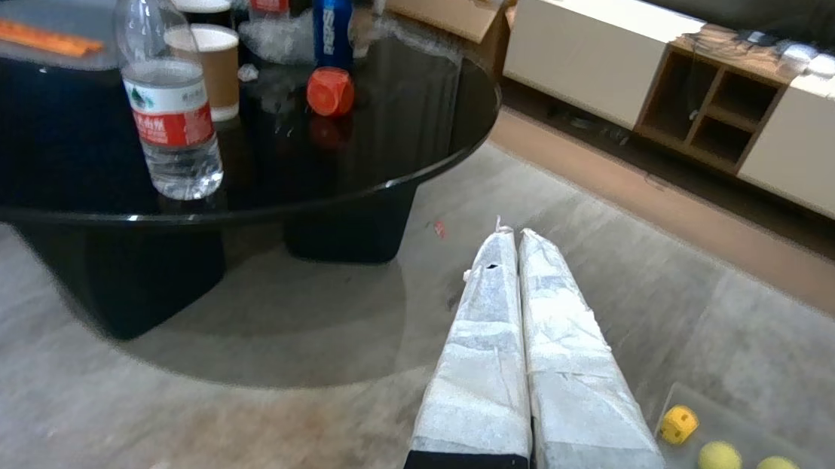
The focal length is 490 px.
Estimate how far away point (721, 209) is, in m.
1.63
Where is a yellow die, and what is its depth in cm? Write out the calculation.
Position in the image: (681, 422)
Edges: (664, 439), (691, 410)
Size in the image = √((691 - 664)² + (439 - 410)²) = 40 px
Real size ≈ 7.1 cm
Distance = focal length · real size / size in the image = 490 · 7.1 / 40 = 87.0 cm
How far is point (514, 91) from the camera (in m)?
2.11
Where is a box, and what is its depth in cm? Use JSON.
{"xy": [473, 21], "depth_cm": 202.8}
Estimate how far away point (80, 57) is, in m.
0.70
